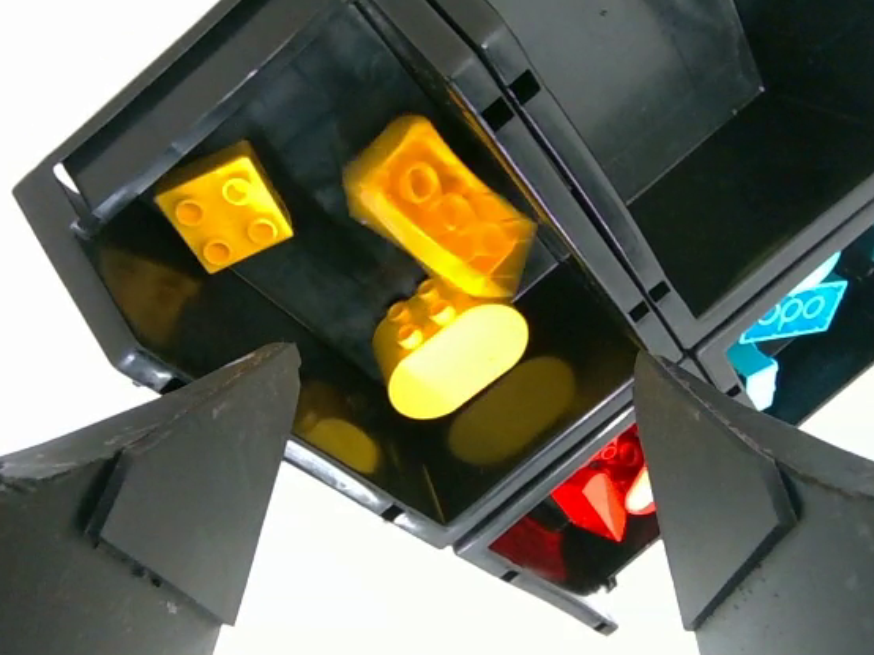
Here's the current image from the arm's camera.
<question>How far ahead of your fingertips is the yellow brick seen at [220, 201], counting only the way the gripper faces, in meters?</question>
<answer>0.068 m</answer>
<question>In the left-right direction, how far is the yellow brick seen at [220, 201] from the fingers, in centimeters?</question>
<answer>Left: 8.2 cm</answer>
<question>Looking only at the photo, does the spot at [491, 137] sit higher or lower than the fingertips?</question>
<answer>Higher</answer>
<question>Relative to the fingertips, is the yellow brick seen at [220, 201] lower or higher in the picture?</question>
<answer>Higher</answer>
